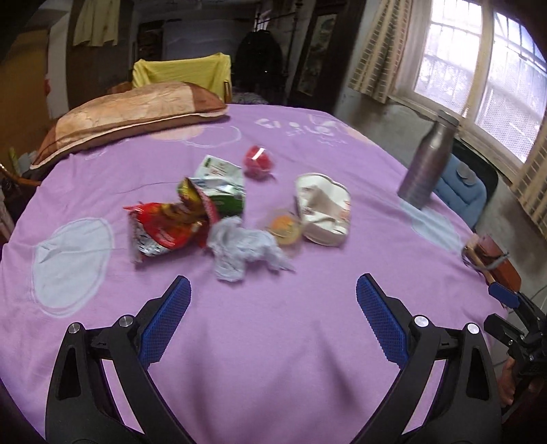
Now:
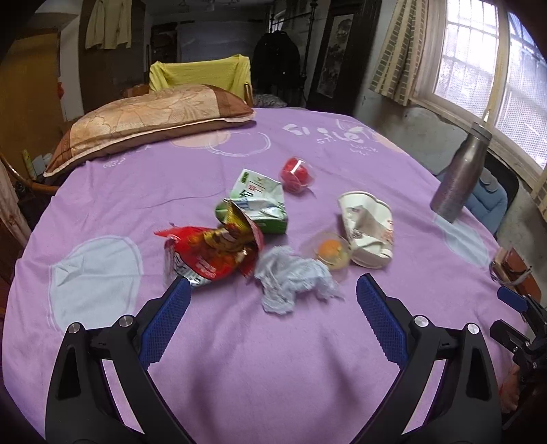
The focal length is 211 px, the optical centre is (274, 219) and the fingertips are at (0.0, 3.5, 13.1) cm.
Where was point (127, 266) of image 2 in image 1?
[100, 242]
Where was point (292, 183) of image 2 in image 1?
[253, 169]
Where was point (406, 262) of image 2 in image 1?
[365, 242]
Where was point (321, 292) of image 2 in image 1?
[271, 263]
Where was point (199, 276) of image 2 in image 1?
[159, 245]
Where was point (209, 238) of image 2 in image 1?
[167, 208]
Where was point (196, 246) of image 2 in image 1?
[156, 216]
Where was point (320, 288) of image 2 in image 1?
[269, 258]
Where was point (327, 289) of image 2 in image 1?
[276, 260]
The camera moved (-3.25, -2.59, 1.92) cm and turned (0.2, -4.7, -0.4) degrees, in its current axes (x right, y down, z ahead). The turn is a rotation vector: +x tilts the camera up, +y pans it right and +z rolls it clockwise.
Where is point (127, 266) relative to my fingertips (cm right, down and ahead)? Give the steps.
In image 1: (100, 242)
Lens distortion: too large to triangulate
Depth ≈ 19.7 cm
Right of the camera ≈ -17.1 cm
Down from the camera ≈ 5.4 cm
Offset = (right, down, depth) − fingertips = (-17.1, 5.4, 19.7) − (0.0, 3.5, 13.1) = (-17.1, 1.9, 6.6) cm
Between the fingers? no
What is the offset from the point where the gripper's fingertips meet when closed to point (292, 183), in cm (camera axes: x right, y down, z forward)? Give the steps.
In image 1: (253, 169)
Lens distortion: small
Without the rotation = (253, 169) rotated by (-0.2, 4.7, 0.4) degrees = (271, 170)
Parallax in x = 271 − 292 = -21 px
Pixels from centre = 271 − 274 = -3 px
Depth = (focal length × move right − pixels from centre × move ahead) / parallax = (211 × (-3.25) − (-3) × 1.92) / (-21) = (-685.75 − (-5.76)) / (-21) = -679.99 / (-21) = 32.4 cm
Right of the camera = (x − centre x) × depth / focal length = (292 − 274) × 32.4 / 211 = 2.8 cm
Down from the camera = (y − centre y) × depth / focal length = (183 − 219) × 32.4 / 211 = -5.5 cm
Offset = (right, down, depth) − fingertips = (2.8, -5.5, 32.4) − (0.0, 3.5, 13.1) = (2.8, -9.0, 19.3) cm
Between the fingers? no
